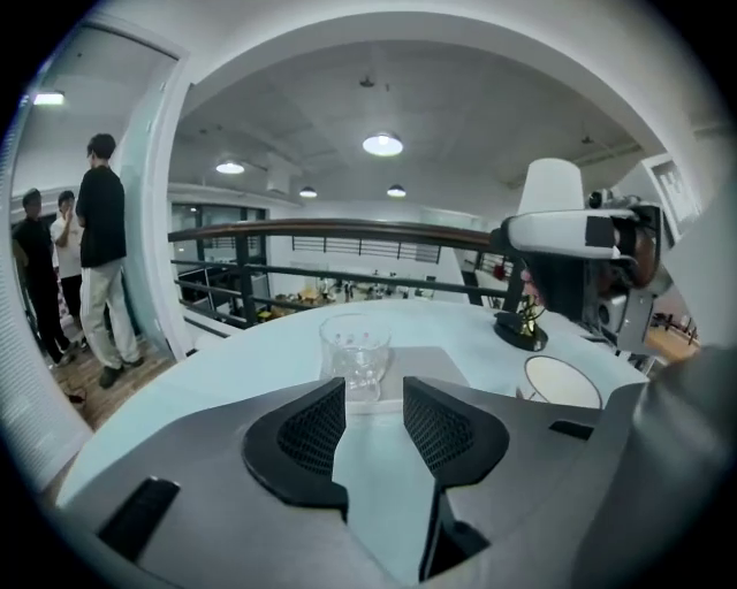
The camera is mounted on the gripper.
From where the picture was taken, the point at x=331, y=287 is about 667.8 cm away.
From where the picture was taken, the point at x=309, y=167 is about 429.9 cm away.
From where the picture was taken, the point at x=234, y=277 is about 418.2 cm away.
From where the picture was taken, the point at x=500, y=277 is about 474.5 cm away.
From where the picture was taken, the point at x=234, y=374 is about 18.1 cm away.
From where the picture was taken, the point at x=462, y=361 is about 25.0 cm away.
